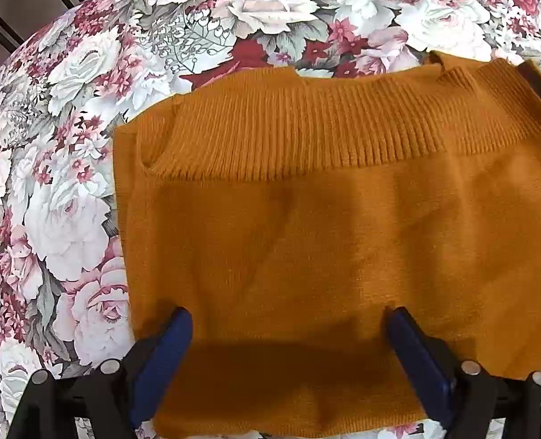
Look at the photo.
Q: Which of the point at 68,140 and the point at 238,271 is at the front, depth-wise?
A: point at 238,271
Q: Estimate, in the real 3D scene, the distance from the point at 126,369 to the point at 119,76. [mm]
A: 224
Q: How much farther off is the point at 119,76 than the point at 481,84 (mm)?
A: 66
